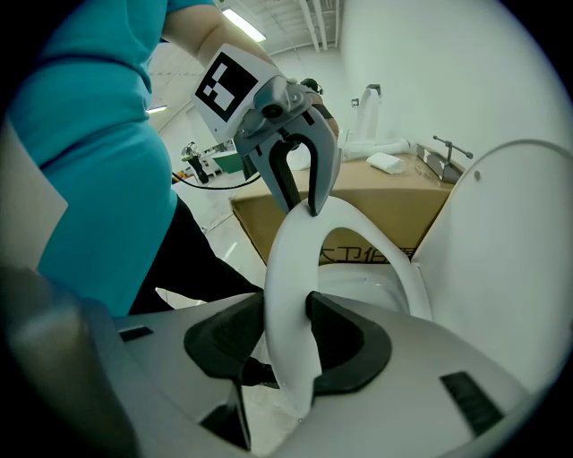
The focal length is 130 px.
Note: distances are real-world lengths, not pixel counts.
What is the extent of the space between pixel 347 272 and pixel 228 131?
42.9 centimetres

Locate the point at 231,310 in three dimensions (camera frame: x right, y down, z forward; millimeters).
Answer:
(-33, 50, 69)

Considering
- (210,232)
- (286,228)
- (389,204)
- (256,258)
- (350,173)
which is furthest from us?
(210,232)

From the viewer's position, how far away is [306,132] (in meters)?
0.114

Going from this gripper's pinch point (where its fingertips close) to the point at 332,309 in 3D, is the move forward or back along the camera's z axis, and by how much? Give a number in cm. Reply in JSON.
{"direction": "back", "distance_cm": 3.1}

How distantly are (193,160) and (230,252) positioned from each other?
4242 millimetres

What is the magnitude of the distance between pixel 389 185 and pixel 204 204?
3044 millimetres

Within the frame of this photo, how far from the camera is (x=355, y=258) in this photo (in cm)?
40.4

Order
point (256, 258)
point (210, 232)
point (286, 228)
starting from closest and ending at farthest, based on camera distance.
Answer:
1. point (286, 228)
2. point (256, 258)
3. point (210, 232)

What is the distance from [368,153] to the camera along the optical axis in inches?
17.52

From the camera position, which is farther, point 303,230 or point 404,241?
point 404,241

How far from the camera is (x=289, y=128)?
0.118m

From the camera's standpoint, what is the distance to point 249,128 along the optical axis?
12.0 centimetres

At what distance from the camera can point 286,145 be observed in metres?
0.141

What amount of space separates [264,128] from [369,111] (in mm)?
946

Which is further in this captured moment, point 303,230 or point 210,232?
point 210,232

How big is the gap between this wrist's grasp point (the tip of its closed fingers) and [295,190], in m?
0.120

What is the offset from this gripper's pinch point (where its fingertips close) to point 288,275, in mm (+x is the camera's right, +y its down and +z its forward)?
(8, -12, 4)

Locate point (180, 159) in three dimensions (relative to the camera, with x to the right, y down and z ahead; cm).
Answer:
(-371.5, -232.7, 365.6)

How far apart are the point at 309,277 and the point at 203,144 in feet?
18.507

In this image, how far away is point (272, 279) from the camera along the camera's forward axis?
0.105m

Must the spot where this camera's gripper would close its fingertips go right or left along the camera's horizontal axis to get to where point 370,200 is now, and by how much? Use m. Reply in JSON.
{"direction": "right", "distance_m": 0.190}

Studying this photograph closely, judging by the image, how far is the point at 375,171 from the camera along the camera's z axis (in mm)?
334

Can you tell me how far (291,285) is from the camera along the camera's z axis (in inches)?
4.23

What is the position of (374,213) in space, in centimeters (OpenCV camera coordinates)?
(20.5, -3.1, 28.5)

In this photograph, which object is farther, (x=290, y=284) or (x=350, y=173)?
(x=350, y=173)

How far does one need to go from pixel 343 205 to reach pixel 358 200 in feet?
0.297
